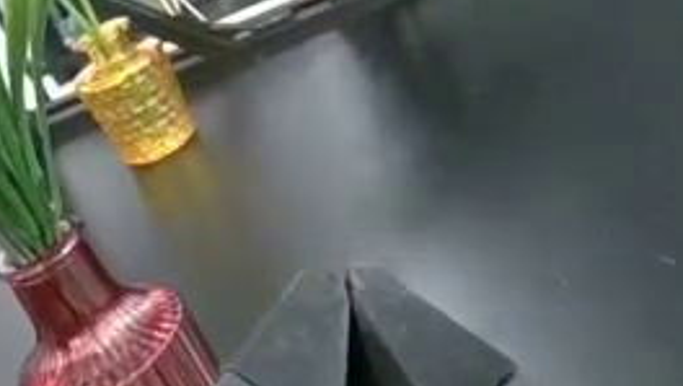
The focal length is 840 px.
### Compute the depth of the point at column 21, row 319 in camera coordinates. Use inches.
19.5

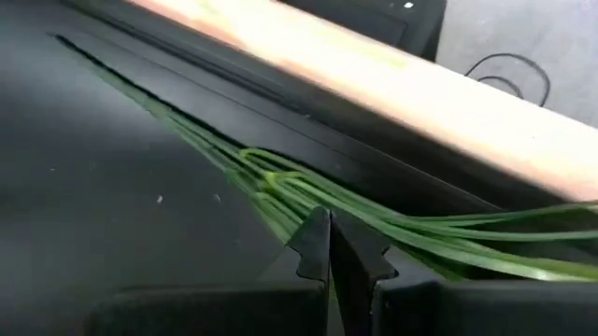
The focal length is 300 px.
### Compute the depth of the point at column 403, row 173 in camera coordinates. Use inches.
4.8

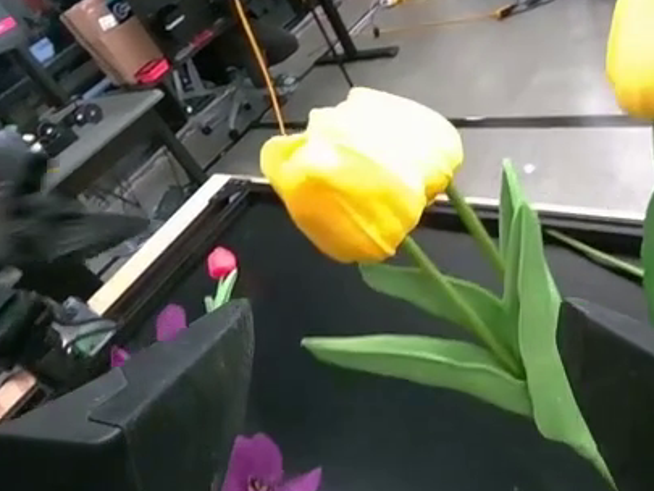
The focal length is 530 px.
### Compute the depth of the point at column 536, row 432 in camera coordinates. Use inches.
15.0

